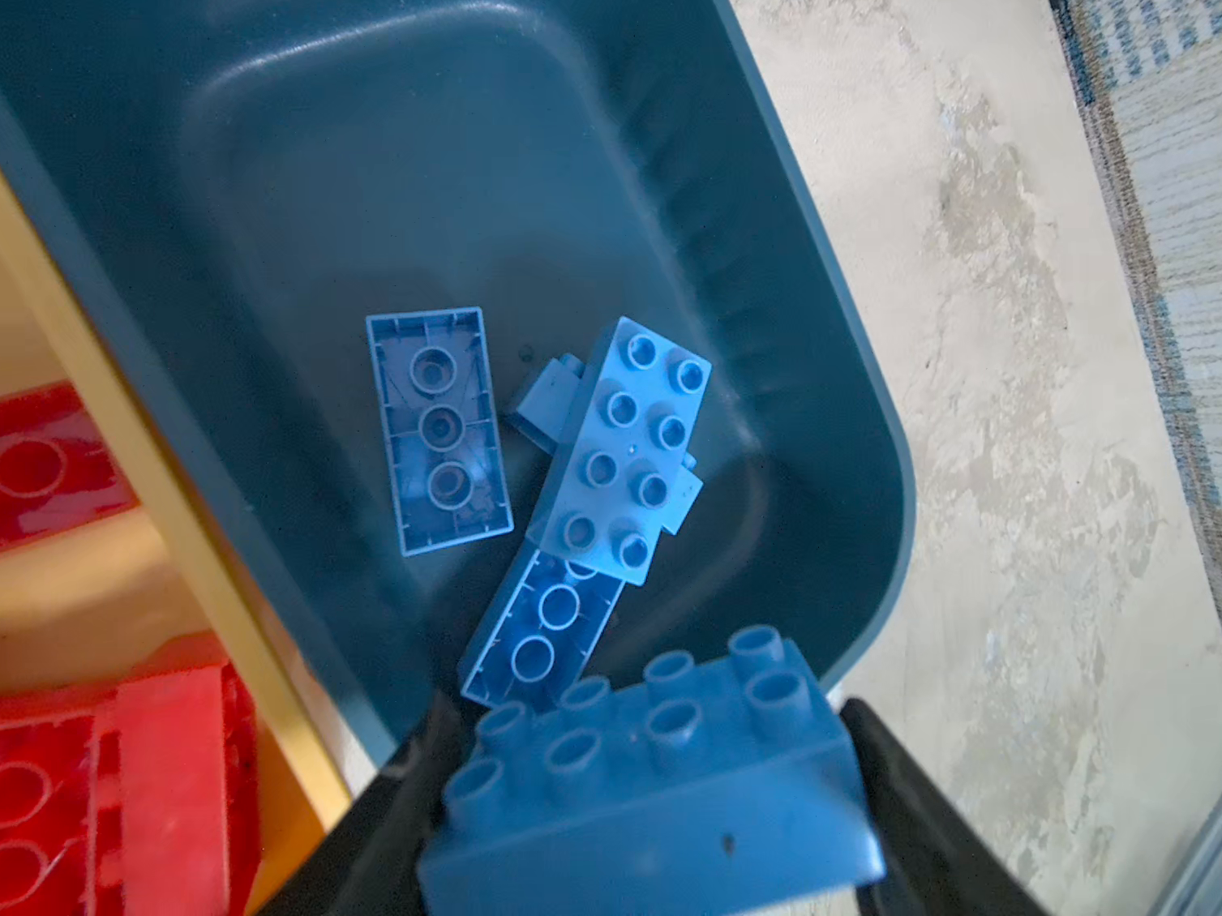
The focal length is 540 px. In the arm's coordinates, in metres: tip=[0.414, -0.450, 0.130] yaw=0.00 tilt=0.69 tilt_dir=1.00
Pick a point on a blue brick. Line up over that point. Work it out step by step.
Blue brick: pixel (653, 802)
Spot straight below the gripper: (650, 724)
Offset right in the picture ≈ -0.007 m
Offset up in the picture ≈ -0.002 m
Picture right, in the arm's axes = (cos(yaw), sin(yaw)) = (cos(0.00), sin(0.00)) = (1.000, 0.000)
Picture up, in the arm's axes = (-sin(yaw), cos(yaw)) = (0.000, 1.000)
Move = offset right × picture right + offset up × picture up = -0.007 × (1.000, 0.000) + (-0.002) × (0.000, 1.000) = (-0.007, -0.002) m
Target = tip + move = (0.414, -0.450) + (-0.007, -0.002) = (0.407, -0.452) m
Distance to move = √((-0.007)² + (-0.002)²) = 0.007 m
Lined up already (within 0.02 m)? 0.007 < 0.02, so yes
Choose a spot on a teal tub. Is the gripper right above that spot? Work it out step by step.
Teal tub: pixel (316, 153)
Spot straight below the gripper: (650, 724)
Offset right in the picture ≈ -0.068 m
Offset up in the picture ≈ 0.129 m
Picture right, in the arm's axes = (cos(yaw), sin(yaw)) = (cos(0.00), sin(0.00)) = (1.000, 0.000)
Picture up, in the arm's axes = (-sin(yaw), cos(yaw)) = (0.000, 1.000)
Move = offset right × picture right + offset up × picture up = -0.068 × (1.000, 0.000) + 0.129 × (0.000, 1.000) = (-0.068, 0.129) m
Target = tip + move = (0.414, -0.450) + (-0.068, 0.129) = (0.346, -0.321) m
Distance to move = √((-0.068)² + 0.129²) = 0.146 m
Lined up (within 0.02 m)? 0.146 ≥ 0.02, so no
